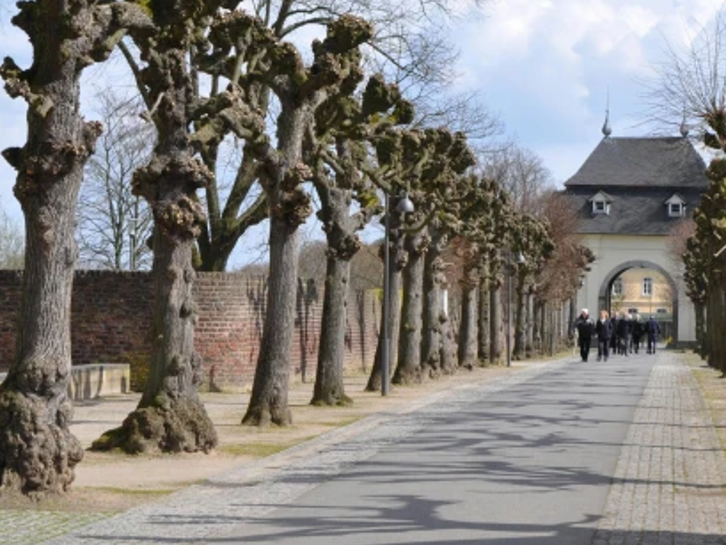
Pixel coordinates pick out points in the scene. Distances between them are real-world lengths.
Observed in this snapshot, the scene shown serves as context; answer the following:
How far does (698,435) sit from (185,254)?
8.19 metres

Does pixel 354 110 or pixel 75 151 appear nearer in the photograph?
pixel 75 151

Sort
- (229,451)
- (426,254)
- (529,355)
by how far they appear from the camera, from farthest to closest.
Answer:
1. (529,355)
2. (426,254)
3. (229,451)

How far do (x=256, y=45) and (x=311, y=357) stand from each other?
64.2 feet

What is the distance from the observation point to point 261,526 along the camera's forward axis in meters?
12.8

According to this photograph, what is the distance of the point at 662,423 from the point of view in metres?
25.8

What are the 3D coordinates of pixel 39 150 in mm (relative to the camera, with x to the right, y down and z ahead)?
(-2921, -1111, 14684)

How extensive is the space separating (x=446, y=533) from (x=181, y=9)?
7.80 metres

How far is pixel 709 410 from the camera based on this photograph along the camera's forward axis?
2924cm

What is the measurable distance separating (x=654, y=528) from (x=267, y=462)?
651 centimetres

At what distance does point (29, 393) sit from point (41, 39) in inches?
130

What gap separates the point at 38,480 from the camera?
1423 centimetres

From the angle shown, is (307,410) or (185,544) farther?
(307,410)

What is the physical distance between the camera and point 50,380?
1451 centimetres

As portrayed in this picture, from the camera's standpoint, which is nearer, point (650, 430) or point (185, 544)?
point (185, 544)

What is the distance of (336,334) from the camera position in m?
28.9

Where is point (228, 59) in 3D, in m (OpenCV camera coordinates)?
(-2.07, -3.27, 24.69)

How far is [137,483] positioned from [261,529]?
3741mm

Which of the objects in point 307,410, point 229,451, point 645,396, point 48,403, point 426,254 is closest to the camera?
point 48,403

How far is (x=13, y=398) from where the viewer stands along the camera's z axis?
14331mm

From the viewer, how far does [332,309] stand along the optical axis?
2899cm

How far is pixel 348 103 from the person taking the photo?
2731 centimetres

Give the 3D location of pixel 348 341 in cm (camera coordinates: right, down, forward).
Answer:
(-41, 202, 4698)
